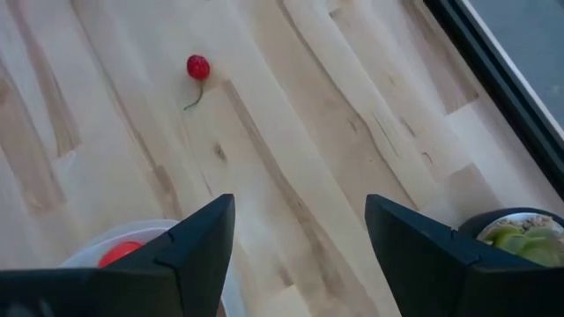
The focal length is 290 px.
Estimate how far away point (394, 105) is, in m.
0.309
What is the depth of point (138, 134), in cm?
31.9
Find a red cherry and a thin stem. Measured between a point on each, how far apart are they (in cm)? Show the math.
Red cherry: at (196, 64), depth ≈ 30.4 cm
Thin stem: at (200, 82), depth ≈ 32.4 cm
Difference in the image plane ≈ 1.4 cm
Depth difference = 32.4 − 30.4 = 2.0 cm
Distance = √(difference in the image plane² + depth difference²) = √(1.4² + 2.0²) = 2.4 cm
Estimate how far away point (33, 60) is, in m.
0.339
